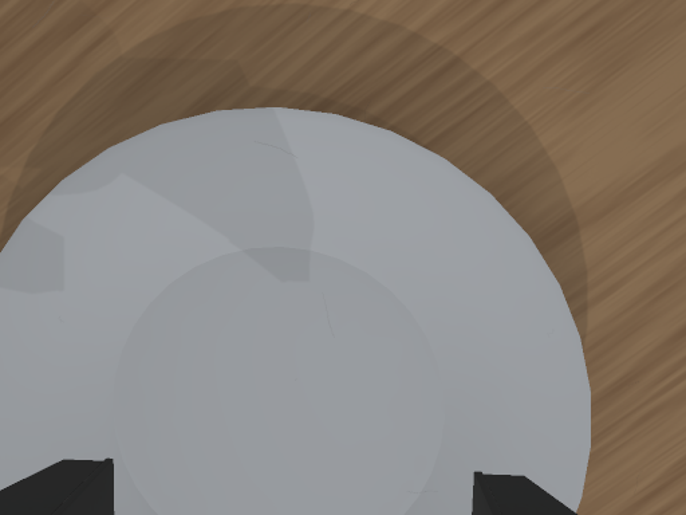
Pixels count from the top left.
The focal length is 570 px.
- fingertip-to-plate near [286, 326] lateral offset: Left by 1.3 cm
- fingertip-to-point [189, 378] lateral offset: Left by 4.8 cm
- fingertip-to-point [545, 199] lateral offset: Right by 7.8 cm
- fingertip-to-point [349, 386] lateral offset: Right by 0.9 cm
